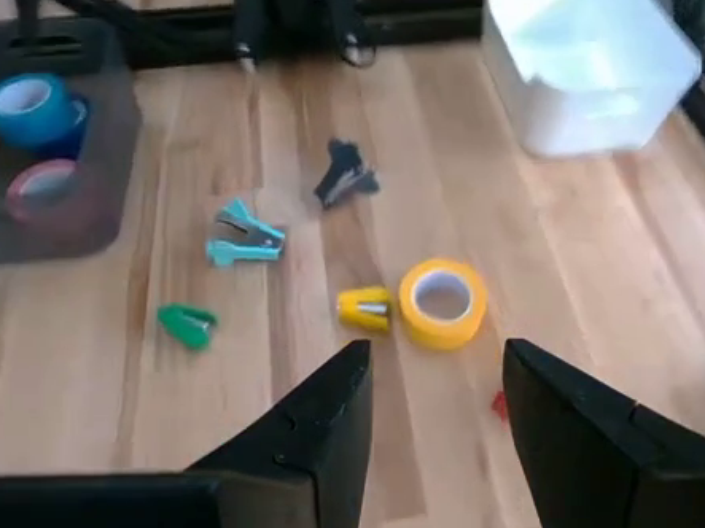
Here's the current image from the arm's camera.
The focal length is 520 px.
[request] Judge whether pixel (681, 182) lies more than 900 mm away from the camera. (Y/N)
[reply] N
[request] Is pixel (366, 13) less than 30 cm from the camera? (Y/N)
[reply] N
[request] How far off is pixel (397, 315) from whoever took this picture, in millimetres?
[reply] 368
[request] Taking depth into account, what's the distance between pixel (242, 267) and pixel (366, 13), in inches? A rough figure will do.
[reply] 13
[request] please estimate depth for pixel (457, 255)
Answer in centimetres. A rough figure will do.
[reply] 40
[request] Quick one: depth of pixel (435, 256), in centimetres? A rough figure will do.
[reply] 40
